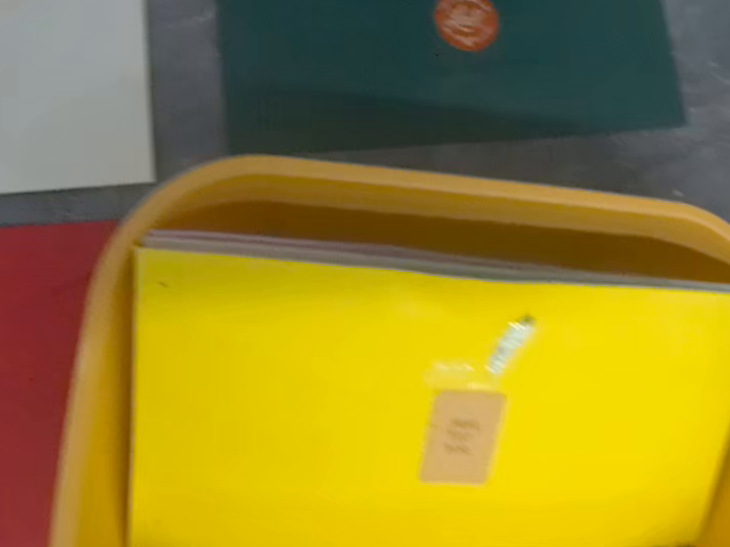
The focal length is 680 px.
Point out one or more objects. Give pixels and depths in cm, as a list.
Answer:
- yellow envelope (312, 423): 22.9 cm

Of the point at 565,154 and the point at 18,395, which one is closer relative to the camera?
the point at 18,395

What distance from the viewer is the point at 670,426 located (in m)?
0.24

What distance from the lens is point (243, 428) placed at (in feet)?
0.75

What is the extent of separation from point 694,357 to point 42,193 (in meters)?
0.25

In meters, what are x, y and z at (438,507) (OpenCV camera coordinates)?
(0.027, 0.075, 0.248)

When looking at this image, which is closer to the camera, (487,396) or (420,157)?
(487,396)

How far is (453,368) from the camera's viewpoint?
0.739 feet

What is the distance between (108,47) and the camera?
283 millimetres

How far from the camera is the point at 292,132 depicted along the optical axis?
290mm

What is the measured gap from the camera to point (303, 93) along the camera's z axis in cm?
29.2

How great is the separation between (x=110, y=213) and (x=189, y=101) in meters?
0.05

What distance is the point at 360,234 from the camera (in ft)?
0.75

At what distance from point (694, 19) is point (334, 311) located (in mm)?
248

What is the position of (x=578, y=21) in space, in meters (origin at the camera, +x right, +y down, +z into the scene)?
(0.104, -0.115, 0.312)

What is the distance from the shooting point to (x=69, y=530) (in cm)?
20.0

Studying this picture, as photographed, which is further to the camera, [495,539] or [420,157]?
[420,157]

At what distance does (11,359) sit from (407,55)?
19.2 centimetres
